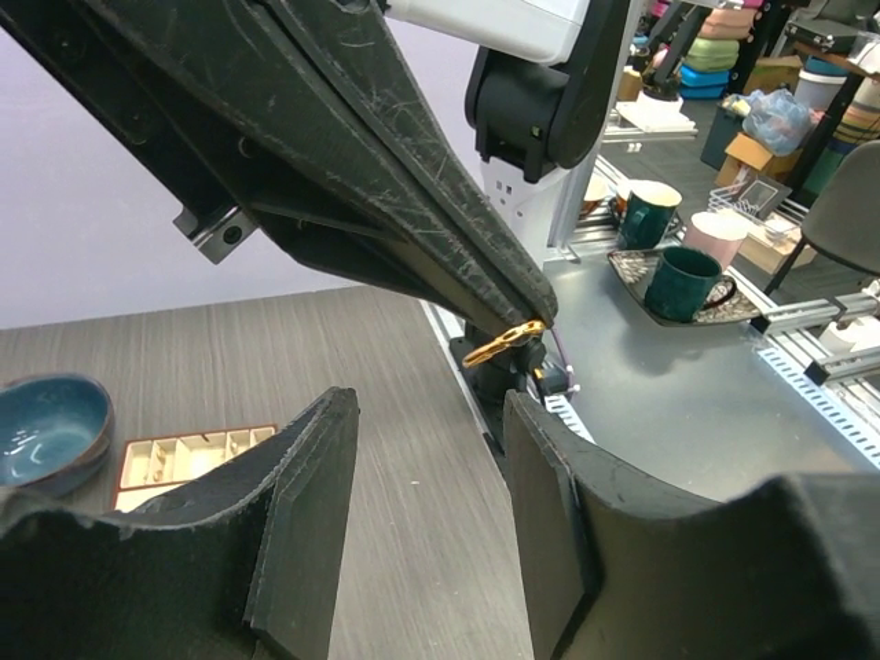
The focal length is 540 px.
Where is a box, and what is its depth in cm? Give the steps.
Pixel: (747, 154)
Edges: (727, 158), (783, 175)
Apparent span = sqrt((783 - 727)**2 + (175 - 158)**2) = 59 px
Real span ~ 32.0 cm
Distance from the camera = focal length * real span / apparent span = 540 * 32.0 / 59 = 292.9 cm
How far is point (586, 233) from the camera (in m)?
1.016
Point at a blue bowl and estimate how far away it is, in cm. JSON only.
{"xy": [57, 418], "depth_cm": 57.4}
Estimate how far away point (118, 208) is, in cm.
68.3
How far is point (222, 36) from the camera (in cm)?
9.6
